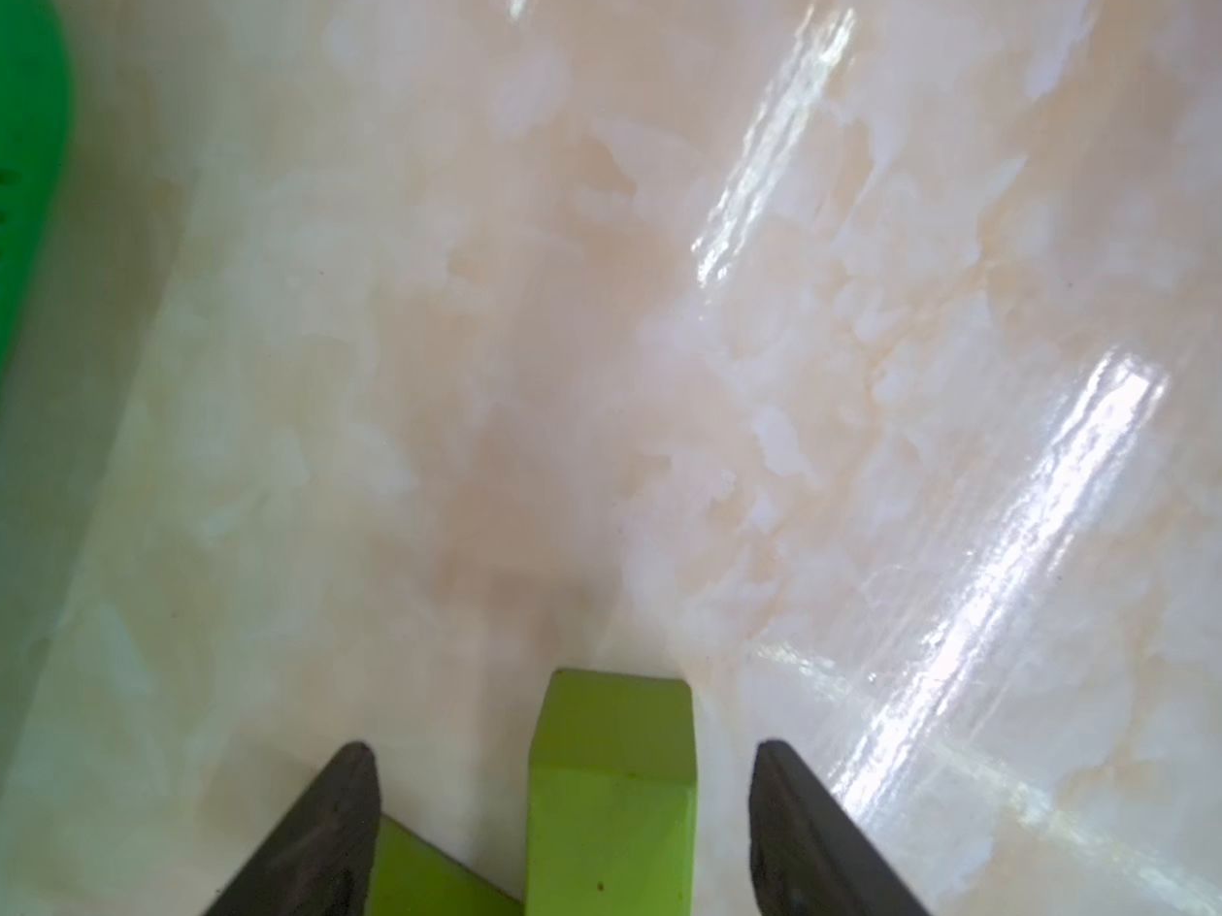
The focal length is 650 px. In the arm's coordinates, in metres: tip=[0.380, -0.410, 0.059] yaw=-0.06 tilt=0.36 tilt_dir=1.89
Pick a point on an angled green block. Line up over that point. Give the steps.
Angled green block: pixel (610, 831)
Where the gripper would land: (597, 630)
Gap right in the picture ~ 0.004 m
Gap up in the picture ~ -0.021 m
Picture right, in the arm's axes = (cos(yaw), sin(yaw)) = (cos(-0.06), sin(-0.06)) = (0.998, -0.060)
Picture up, in the arm's axes = (-sin(yaw), cos(yaw)) = (0.060, 0.998)
Move = gap right * picture right + gap up * picture up = 0.004 * (0.998, -0.060) + (-0.021) * (0.060, 0.998) = (0.003, -0.021) m
New position = tip + move = (0.380, -0.410) + (0.003, -0.021) = (0.383, -0.431) m
Distance to move = sqrt(0.003**2 + (-0.021)**2) = 0.021 m
Lined up already (within 0.02 m)? 0.021 >= 0.02, so no
